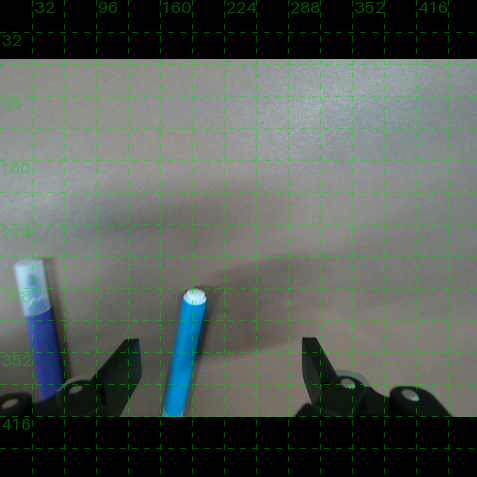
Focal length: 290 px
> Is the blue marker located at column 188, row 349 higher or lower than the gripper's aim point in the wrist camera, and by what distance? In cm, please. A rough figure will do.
down by 2
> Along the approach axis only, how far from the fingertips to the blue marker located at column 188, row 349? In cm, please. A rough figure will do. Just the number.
3
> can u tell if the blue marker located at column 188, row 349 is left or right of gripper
left
